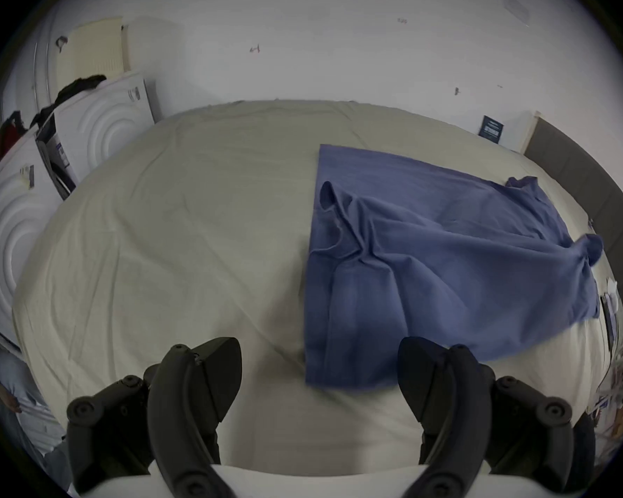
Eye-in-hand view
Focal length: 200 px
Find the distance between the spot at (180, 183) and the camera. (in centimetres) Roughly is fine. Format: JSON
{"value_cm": 25}

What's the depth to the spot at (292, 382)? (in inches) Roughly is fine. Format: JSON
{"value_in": 4}

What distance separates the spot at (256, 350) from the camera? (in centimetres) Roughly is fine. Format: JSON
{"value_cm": 12}

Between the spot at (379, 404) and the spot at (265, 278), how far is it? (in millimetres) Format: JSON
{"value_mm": 125}

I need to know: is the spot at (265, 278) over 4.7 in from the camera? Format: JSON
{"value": true}

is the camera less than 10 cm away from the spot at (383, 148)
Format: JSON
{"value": false}

